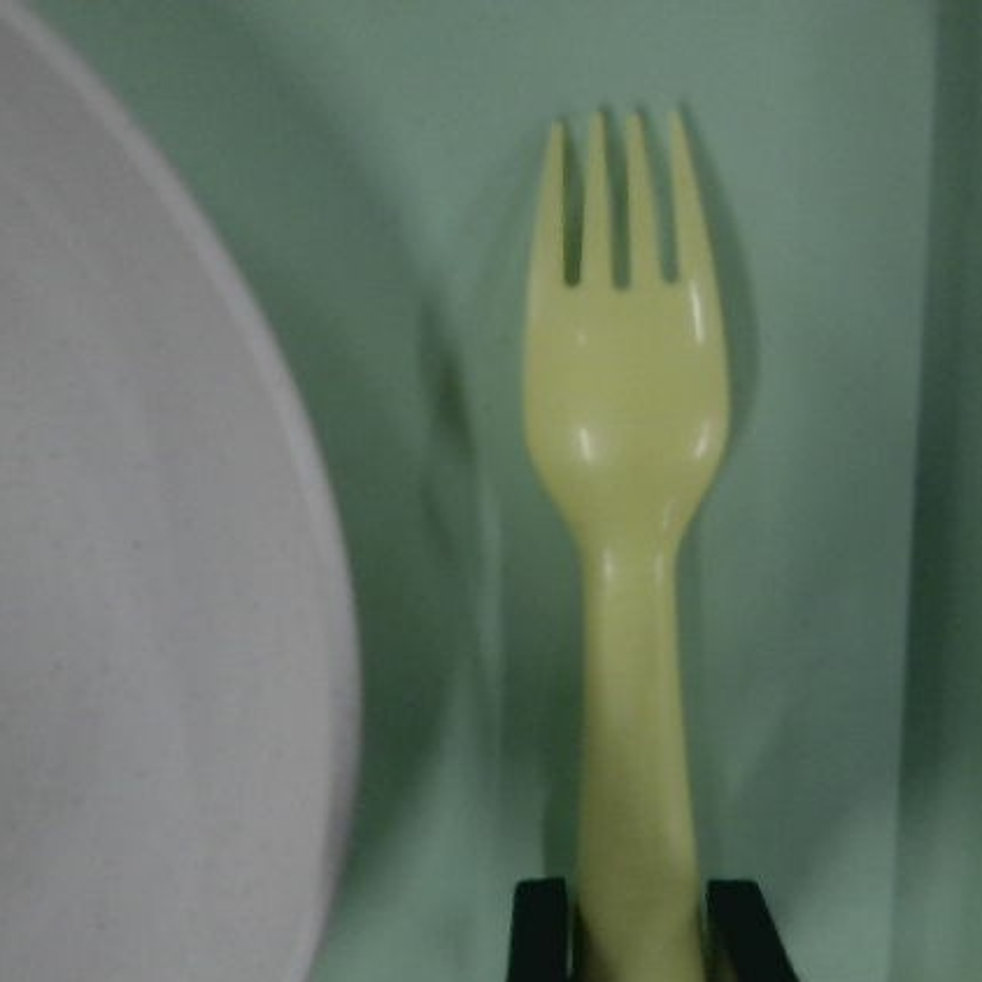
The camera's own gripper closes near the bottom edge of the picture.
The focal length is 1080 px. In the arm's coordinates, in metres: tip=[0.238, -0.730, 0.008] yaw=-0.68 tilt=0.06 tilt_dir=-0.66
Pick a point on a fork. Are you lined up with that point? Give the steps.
Fork: at (627, 466)
Where the gripper would land: (636, 951)
Offset right in the picture: about -0.002 m
Offset up in the picture: about 0.072 m
Picture right, in the arm's axes = (cos(yaw), sin(yaw)) = (cos(-0.68), sin(-0.68)) = (0.778, -0.629)
Picture up, in the arm's axes = (-sin(yaw), cos(yaw)) = (0.629, 0.778)
Move = offset right * picture right + offset up * picture up = -0.002 * (0.778, -0.629) + 0.072 * (0.629, 0.778) = (0.044, 0.057) m
Goal = tip + move = (0.238, -0.730) + (0.044, 0.057) = (0.282, -0.673) m
Length of the move = sqrt(0.044^2 + 0.057^2) = 0.072 m
Lined up (within 0.02 m)? 0.072 >= 0.02, so no
